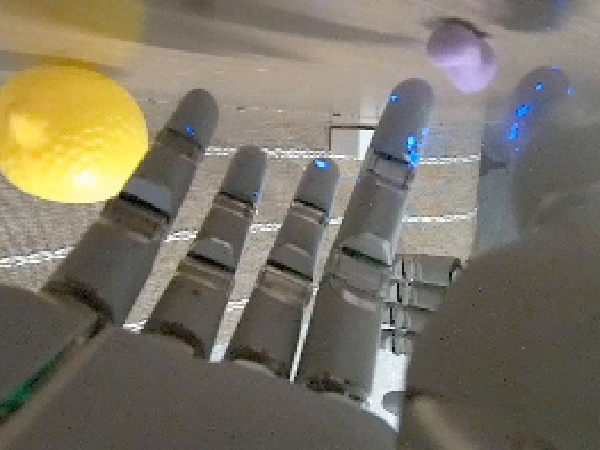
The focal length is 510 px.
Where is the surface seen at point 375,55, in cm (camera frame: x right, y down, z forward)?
(2.7, -5.6, 18.4)

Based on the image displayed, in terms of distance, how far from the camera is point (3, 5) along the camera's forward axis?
0.432 ft

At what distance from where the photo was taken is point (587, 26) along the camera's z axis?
13.4 cm

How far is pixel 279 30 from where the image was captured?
0.152 m

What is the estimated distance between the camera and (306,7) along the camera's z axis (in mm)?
125

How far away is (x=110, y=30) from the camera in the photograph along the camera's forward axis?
157 millimetres

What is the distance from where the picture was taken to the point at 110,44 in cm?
17.8

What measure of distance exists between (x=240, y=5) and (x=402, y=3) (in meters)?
0.039

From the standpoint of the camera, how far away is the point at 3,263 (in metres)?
0.566

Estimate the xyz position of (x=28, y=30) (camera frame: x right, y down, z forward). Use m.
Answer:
(-0.085, -0.056, 0.161)

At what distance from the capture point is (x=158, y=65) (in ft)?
0.708

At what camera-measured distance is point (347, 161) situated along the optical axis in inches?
32.94

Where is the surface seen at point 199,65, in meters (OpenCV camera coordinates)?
(-0.042, -0.061, 0.212)
